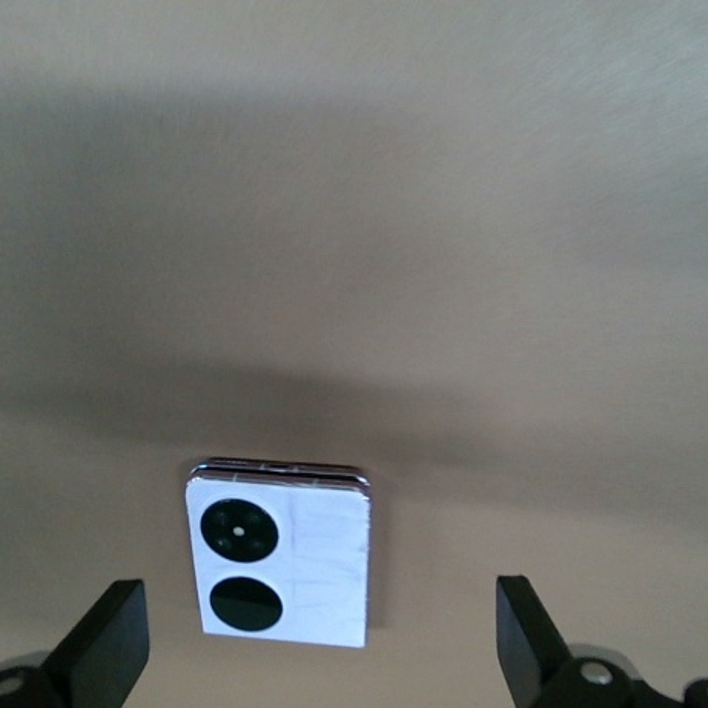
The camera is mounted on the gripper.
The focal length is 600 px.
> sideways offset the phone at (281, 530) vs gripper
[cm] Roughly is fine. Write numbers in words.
Left by two centimetres.
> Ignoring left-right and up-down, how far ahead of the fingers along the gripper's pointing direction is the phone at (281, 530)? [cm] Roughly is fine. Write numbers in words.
Seven centimetres.
